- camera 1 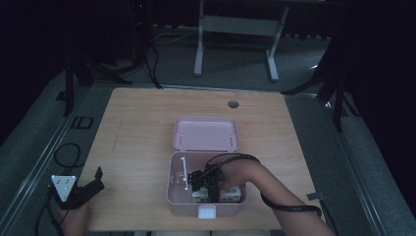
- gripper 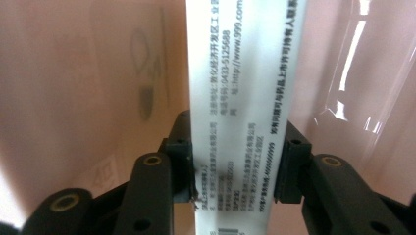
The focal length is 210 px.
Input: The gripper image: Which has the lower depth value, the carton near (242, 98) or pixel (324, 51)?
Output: carton near (242, 98)
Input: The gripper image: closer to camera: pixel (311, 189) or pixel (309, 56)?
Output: pixel (311, 189)
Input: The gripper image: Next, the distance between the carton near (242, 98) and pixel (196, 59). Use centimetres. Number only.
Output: 1.8
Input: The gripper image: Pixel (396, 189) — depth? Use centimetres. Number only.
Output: 17.5
